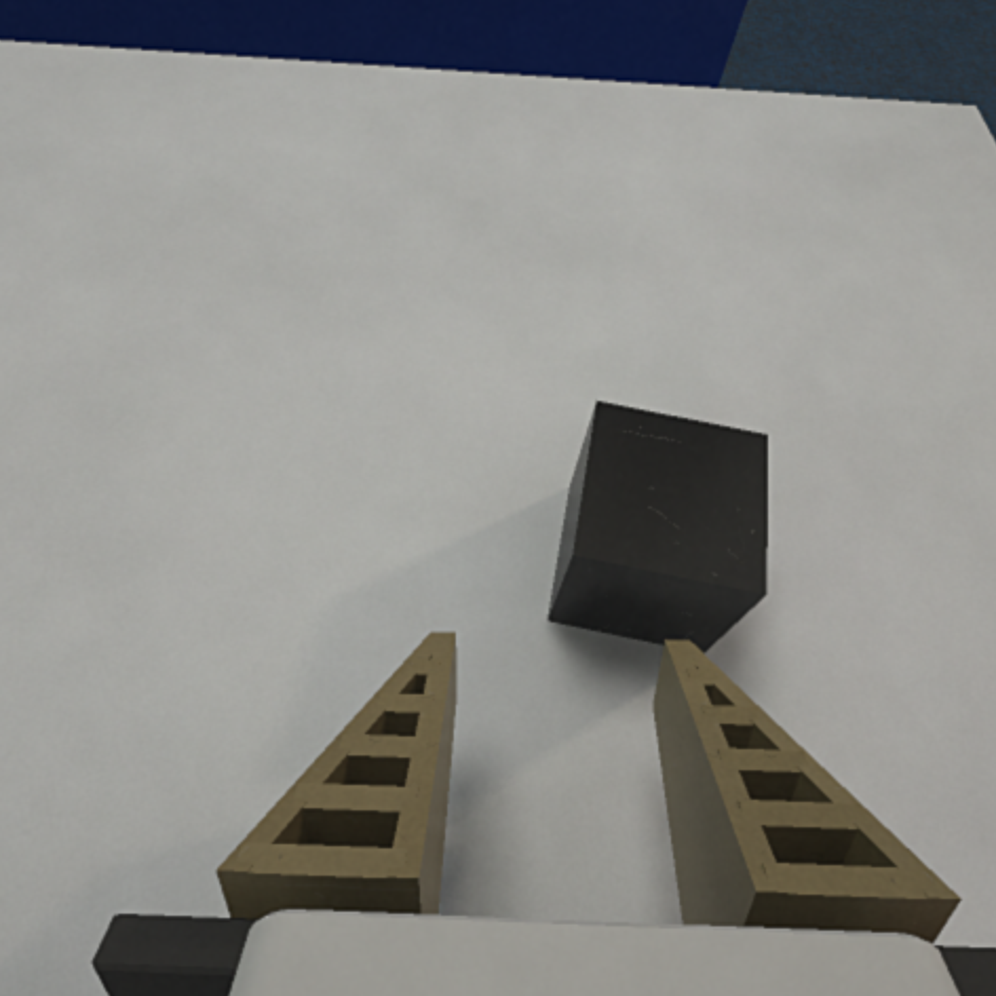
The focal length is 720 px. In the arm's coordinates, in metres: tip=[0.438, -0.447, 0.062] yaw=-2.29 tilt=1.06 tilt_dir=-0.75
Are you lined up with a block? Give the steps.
Block: at (663, 528)
Spot straight below the gripper: (537, 708)
Gap right in the picture ≈ 0.019 m
Gap up in the picture ≈ 0.026 m
Picture right, in the arm's axes = (cos(yaw), sin(yaw)) = (cos(-2.29), sin(-2.29)) = (-0.659, -0.752)
Picture up, in the arm's axes = (-sin(yaw), cos(yaw)) = (0.752, -0.659)
Move = gap right × picture right + gap up × picture up = 0.019 × (-0.659, -0.752) + 0.026 × (0.752, -0.659) = (0.007, -0.031) m
New position = tip + move = (0.438, -0.447) + (0.007, -0.031) = (0.445, -0.478) m
Distance to move = √(0.007² + (-0.031)²) = 0.032 m
Lined up (within 0.02 m)? 0.032 ≥ 0.02, so no
